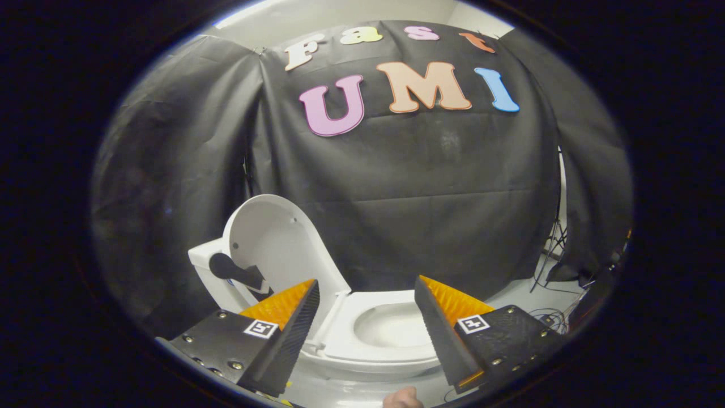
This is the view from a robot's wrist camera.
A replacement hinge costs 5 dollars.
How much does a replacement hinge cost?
5 dollars
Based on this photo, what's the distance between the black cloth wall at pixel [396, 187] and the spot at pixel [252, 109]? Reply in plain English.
Best guess: 77.7cm.
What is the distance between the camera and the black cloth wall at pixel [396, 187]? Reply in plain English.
About 68.5cm.
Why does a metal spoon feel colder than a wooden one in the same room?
Metal conducts heat away from your hand faster than wood does.
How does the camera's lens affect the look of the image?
Fisheye distortion with dark corners
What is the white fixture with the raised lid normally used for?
It is a toilet, normally used for disposing of human waste.
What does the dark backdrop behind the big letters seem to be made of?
Black fabric or similar sheeting
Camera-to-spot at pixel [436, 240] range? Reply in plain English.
Maybe 69.0cm.
